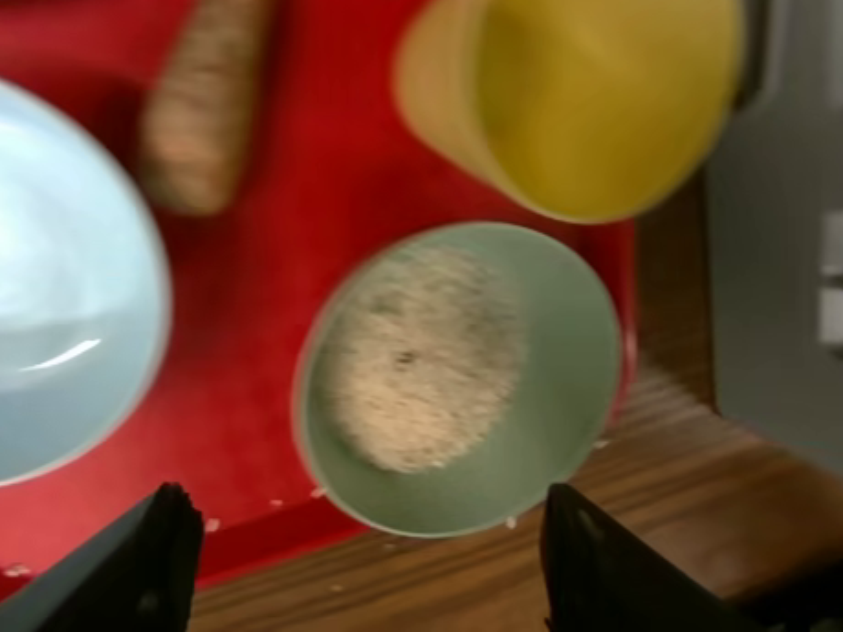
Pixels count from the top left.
How far away along the pointing direction is the rice from the gripper fingertips? Round it. Write numbers in words.
thirteen centimetres
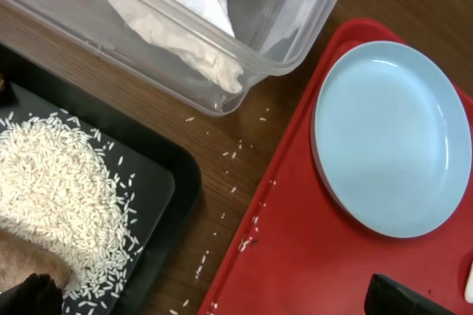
How far away along the pointing direction is the plate seen at (391, 136) from the gripper fingertips? Round it. Write numbers in words.
twenty-three centimetres
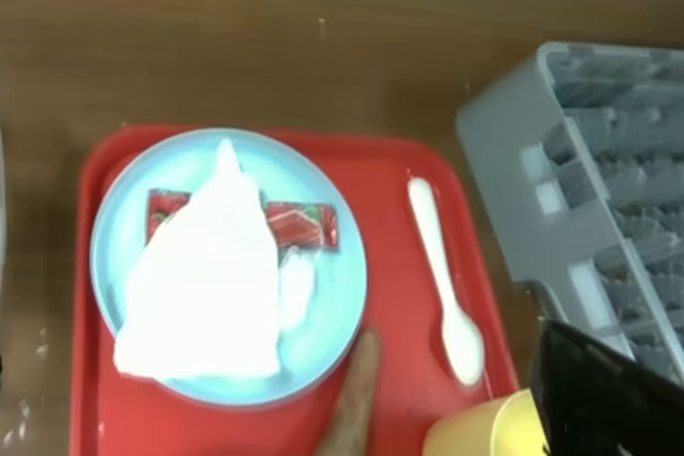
How far away along the pointing direction is the plate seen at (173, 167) from the gripper fingertips? Round it. Write numbers in words.
twenty-eight centimetres
